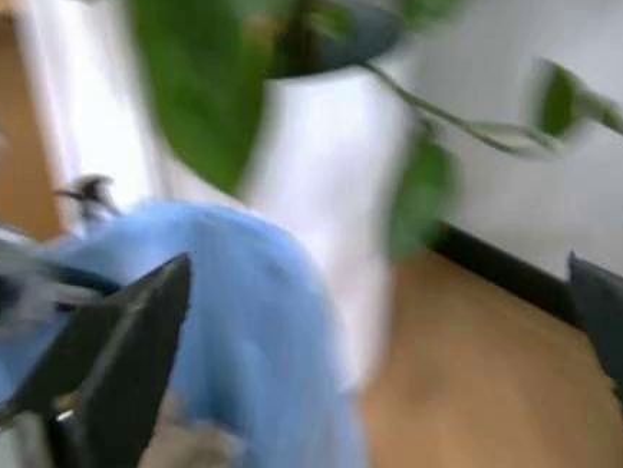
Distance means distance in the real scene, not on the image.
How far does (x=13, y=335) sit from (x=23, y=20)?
674mm

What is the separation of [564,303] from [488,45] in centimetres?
38.4

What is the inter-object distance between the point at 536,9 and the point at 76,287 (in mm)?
764

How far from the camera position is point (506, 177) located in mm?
890

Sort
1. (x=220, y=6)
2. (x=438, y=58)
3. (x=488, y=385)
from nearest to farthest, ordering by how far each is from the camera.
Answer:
(x=220, y=6) < (x=488, y=385) < (x=438, y=58)

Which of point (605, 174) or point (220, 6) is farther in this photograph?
point (605, 174)

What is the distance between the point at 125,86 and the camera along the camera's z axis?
2.829 ft

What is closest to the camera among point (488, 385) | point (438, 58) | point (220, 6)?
point (220, 6)

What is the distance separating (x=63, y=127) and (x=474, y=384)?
0.824 m

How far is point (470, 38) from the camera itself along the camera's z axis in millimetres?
864

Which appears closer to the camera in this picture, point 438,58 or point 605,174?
point 605,174

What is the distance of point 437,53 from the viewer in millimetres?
919

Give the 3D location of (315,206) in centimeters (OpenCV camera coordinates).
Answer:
(0.6, -2.6, 60.1)

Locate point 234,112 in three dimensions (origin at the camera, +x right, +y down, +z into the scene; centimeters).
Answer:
(-6.8, -8.0, 42.1)

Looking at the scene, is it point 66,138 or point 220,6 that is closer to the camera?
point 220,6

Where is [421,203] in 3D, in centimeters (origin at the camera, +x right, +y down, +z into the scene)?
(10.6, -2.2, 44.3)

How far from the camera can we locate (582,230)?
0.815 meters

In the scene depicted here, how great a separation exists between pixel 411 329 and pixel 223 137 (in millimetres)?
539

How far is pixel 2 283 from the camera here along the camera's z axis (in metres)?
0.288

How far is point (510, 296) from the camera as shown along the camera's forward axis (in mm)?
909

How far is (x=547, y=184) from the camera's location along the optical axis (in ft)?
2.746

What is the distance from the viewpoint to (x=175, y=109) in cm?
44.7

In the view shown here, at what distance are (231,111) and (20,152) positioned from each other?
0.782m
